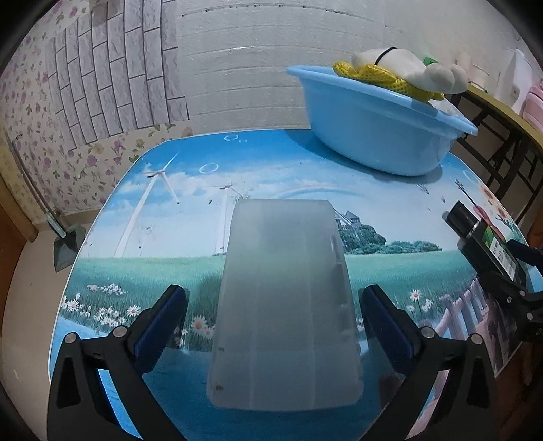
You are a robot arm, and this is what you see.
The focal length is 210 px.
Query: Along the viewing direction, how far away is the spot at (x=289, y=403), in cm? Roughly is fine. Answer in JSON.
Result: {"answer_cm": 6}
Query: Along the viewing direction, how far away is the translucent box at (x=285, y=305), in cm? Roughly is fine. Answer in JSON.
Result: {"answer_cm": 9}
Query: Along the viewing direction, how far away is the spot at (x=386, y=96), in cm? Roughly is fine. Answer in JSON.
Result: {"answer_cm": 11}
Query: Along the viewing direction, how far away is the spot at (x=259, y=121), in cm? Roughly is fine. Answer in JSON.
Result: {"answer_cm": 67}
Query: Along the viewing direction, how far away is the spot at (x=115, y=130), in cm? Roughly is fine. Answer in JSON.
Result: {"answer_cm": 57}
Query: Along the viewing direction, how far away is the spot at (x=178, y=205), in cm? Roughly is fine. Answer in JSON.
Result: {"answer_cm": 17}
